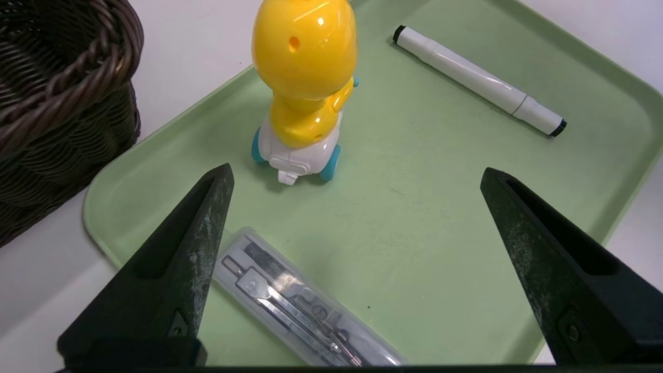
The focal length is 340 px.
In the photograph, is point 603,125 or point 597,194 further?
point 603,125

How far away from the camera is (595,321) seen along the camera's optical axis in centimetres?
6.9

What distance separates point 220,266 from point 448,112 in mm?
201

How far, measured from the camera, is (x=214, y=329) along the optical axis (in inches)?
7.59

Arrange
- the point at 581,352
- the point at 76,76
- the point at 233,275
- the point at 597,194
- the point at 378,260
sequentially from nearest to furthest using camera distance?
the point at 581,352
the point at 76,76
the point at 233,275
the point at 378,260
the point at 597,194

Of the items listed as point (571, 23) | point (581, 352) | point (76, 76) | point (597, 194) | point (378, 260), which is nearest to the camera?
point (581, 352)

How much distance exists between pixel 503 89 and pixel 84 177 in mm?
302

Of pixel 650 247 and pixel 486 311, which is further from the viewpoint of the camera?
pixel 650 247

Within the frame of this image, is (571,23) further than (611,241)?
Yes

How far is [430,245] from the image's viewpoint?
0.220 meters

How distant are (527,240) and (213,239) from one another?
90 millimetres

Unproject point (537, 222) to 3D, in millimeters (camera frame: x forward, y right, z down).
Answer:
(90, 56, 9)

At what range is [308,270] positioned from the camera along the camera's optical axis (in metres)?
0.209

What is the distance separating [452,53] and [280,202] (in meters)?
0.181

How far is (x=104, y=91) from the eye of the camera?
0.470ft

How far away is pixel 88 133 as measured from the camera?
171 mm

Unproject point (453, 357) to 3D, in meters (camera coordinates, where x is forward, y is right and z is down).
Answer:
(0.195, 0.072, 0.099)

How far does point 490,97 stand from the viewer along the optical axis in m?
0.262

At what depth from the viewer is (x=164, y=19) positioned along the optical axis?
11.31 inches

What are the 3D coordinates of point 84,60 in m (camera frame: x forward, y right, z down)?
(0.139, -0.104, -0.054)

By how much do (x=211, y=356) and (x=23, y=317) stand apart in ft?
0.364

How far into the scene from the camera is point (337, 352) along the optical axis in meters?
0.183
